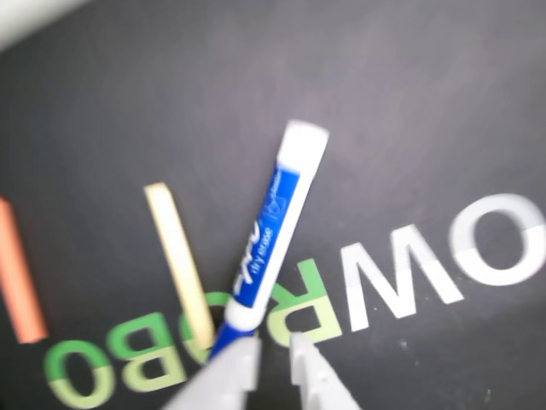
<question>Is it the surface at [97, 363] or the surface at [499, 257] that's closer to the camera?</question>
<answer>the surface at [499, 257]</answer>
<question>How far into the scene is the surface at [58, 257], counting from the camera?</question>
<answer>15.6 centimetres</answer>
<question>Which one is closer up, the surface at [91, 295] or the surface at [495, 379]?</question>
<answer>the surface at [495, 379]</answer>
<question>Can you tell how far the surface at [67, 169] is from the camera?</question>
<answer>15.1 centimetres</answer>
